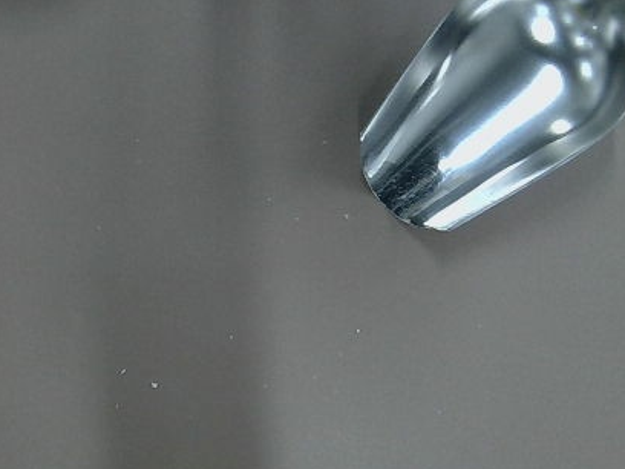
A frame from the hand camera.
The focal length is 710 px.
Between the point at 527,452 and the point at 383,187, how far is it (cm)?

Best guess: 16.0 cm.

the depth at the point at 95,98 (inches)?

It's 15.7 in away.

